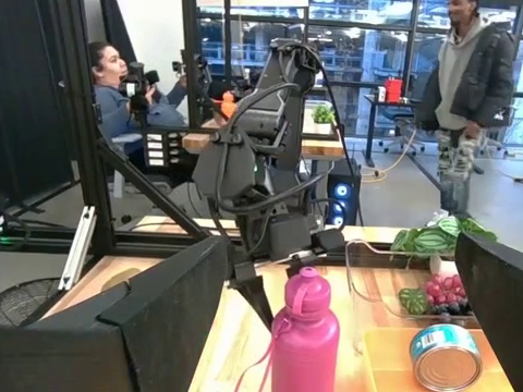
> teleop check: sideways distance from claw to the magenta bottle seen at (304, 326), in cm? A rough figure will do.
2 centimeters left.
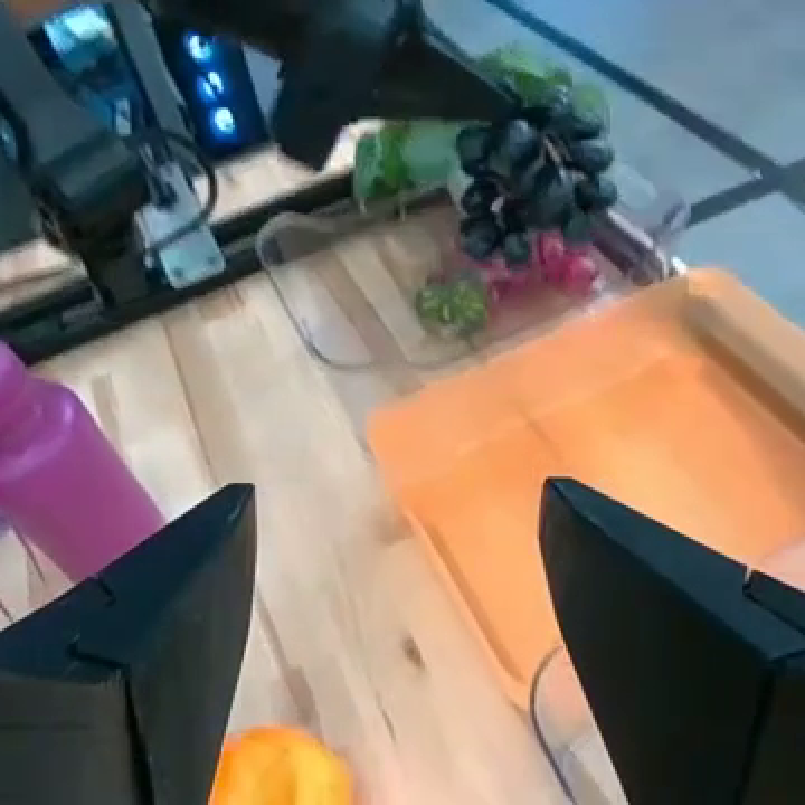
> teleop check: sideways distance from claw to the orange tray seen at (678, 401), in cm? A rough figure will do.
21 centimeters right.
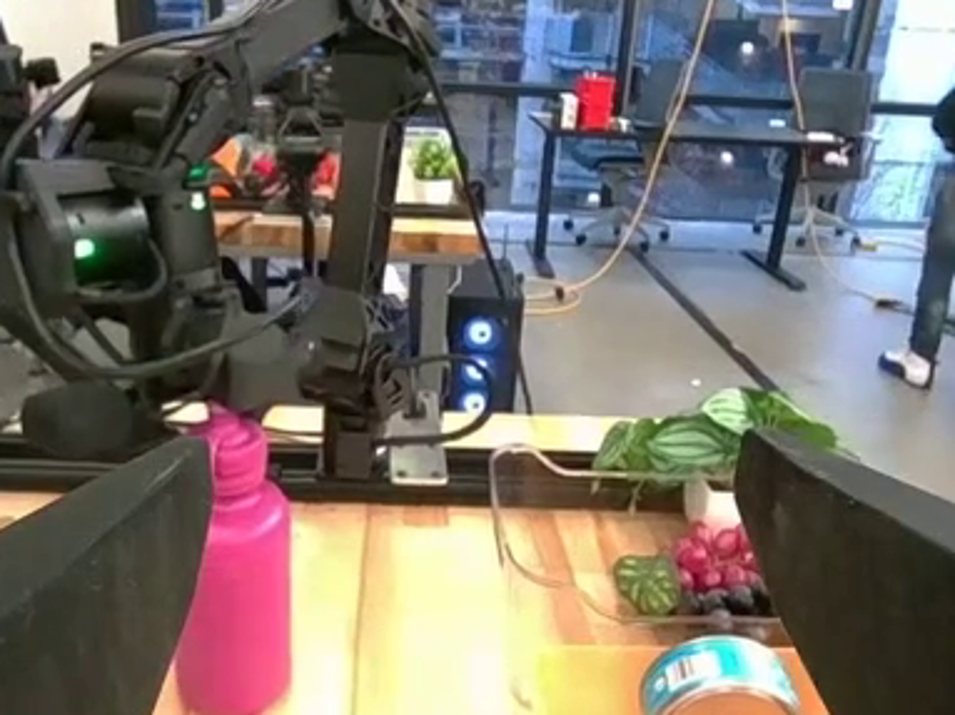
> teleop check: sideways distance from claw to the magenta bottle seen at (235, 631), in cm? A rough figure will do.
11 centimeters left.
